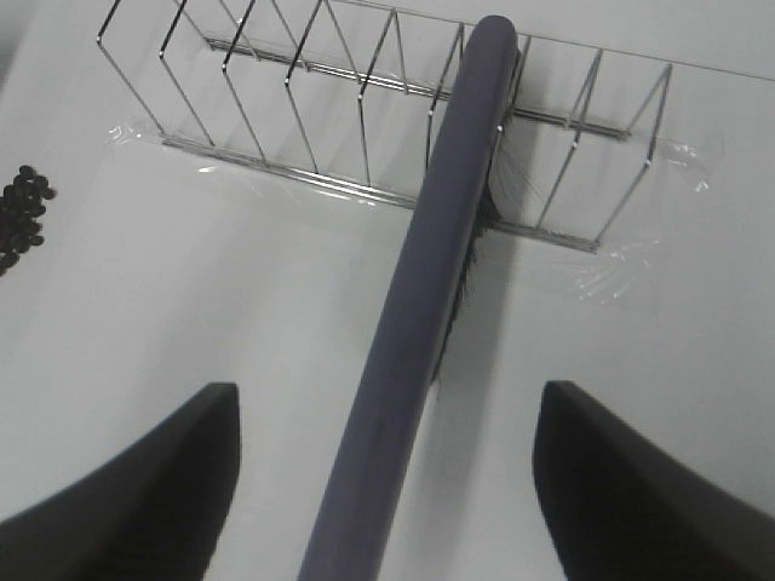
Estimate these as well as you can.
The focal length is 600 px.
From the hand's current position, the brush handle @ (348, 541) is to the left.
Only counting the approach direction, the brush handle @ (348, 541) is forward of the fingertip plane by 7.3 cm.
